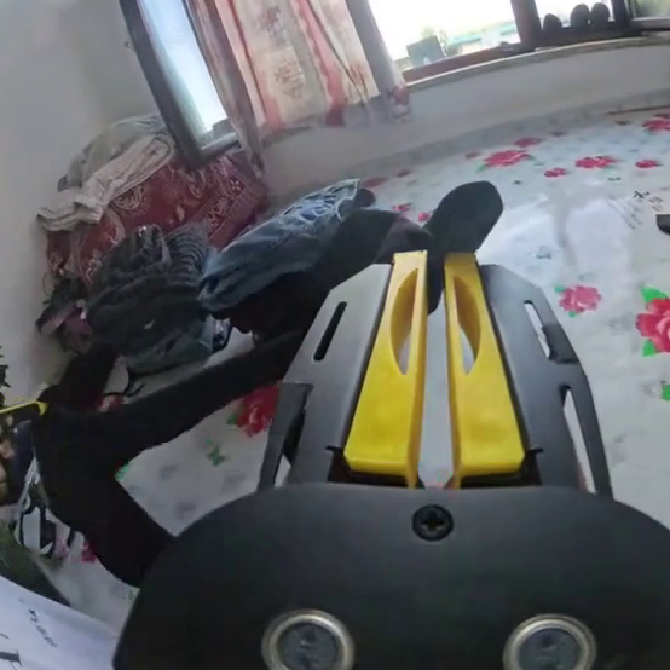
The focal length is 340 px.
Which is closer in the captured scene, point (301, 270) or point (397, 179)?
point (301, 270)

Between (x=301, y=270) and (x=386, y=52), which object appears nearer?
(x=301, y=270)

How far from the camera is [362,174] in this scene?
72.79 inches

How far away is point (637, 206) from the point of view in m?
0.67

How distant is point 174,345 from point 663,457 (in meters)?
1.20

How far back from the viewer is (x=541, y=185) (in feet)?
3.24

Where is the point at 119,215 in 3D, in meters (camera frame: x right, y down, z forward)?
(-1.018, -0.474, 1.362)

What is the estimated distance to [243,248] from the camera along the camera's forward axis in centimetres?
70.7

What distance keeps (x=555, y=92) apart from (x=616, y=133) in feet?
1.62

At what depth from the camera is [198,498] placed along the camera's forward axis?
2.246ft

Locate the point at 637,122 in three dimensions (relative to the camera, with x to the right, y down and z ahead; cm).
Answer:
(154.5, -104.5, 103.0)

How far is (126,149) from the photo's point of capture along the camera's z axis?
1440mm

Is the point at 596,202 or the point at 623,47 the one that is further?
the point at 623,47

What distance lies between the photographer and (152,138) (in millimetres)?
1489

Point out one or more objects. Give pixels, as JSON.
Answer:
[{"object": "pants", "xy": [189, 394]}]

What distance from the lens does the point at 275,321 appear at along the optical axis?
81.6cm

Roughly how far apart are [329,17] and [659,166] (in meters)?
1.74

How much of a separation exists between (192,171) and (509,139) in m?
1.79
